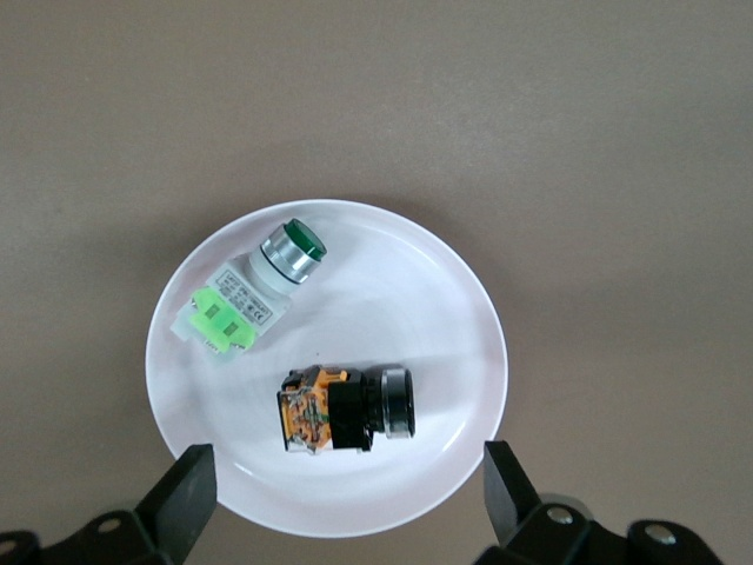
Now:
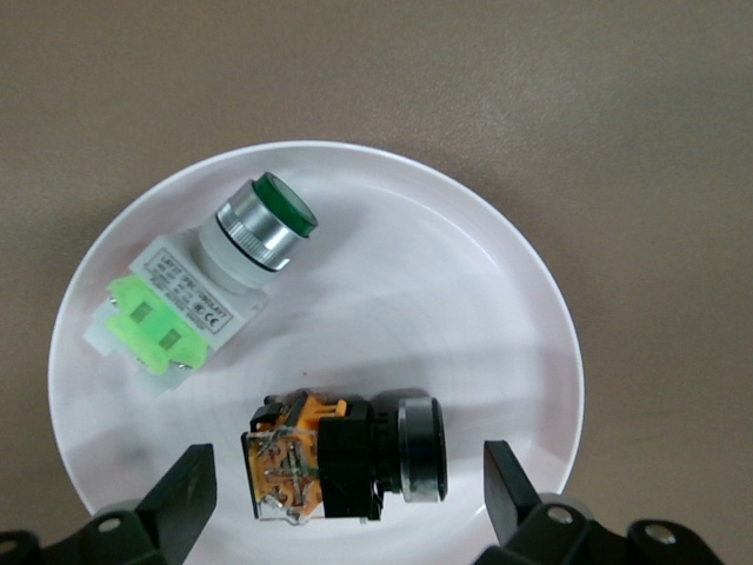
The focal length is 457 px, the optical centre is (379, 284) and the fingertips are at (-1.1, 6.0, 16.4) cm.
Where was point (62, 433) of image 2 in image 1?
[153, 394]
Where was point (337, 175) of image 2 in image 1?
[340, 219]
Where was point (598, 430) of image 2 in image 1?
[524, 393]
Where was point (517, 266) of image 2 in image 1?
[462, 279]
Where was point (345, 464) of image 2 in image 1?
[346, 413]
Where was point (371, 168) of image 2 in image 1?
[362, 215]
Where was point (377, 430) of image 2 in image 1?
[368, 390]
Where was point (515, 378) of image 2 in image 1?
[463, 355]
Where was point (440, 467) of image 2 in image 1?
[410, 414]
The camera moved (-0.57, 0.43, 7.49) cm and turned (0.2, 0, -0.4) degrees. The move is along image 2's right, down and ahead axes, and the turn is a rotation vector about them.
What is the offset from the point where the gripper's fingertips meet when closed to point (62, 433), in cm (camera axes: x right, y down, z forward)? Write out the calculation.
Same point in image 1: (153, 394)
Lens distortion: small
Corrected for the turn = (153, 394) rotated by (-0.2, 0, 0.4) degrees = (152, 394)
Parallax in x = 152 − 62 = 90 px
Pixels from centre = 152 − 379 = -227 px
Depth = (focal length × move right − pixels from centre × move ahead) ÷ parallax = (457 × (-0.57) − (-227) × 7.49) ÷ 90 = (-260.49 − (-1700.23)) ÷ 90 = 1439.74 ÷ 90 = 16.0 cm
Right of the camera = (x − centre x) × depth ÷ focal length = (62 − 379) × 16.0 ÷ 457 = -11.1 cm
Down from the camera = (y − centre y) × depth ÷ focal length = (433 − 284) × 16.0 ÷ 457 = 5.2 cm
From the fingertips = (right, down, depth) − fingertips = (-11.1, 5.2, 16.0) − (-1.1, 6.0, 16.4) = (-10.0, -0.8, -0.4) cm
Would closing now pinch that exact spot? no
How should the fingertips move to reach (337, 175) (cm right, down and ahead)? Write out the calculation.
Same point in image 1: (340, 219)
Lens distortion: small
Corrected for the turn = (340, 219) rotated by (-0.2, 0, 0.4) degrees = (340, 220)
Parallax in y = 220 − 175 = 45 px
Pixels from centre = 220 − 284 = -64 px
Depth = (focal length × move down − pixels from centre × move ahead) ÷ parallax = (457 × 0.43 − (-64) × 7.49) ÷ 45 = (196.51 − (-479.36)) ÷ 45 = 675.87 ÷ 45 = 15.0 cm
Right of the camera = (x − centre x) × depth ÷ focal length = (337 − 379) × 15.0 ÷ 457 = -1.4 cm
Down from the camera = (y − centre y) × depth ÷ focal length = (175 − 284) × 15.0 ÷ 457 = -3.6 cm
From the fingertips = (right, down, depth) − fingertips = (-1.4, -3.6, 15.0) − (-1.1, 6.0, 16.4) = (-0.3, -9.6, -1.4) cm
Would closing now pinch that exact spot? no
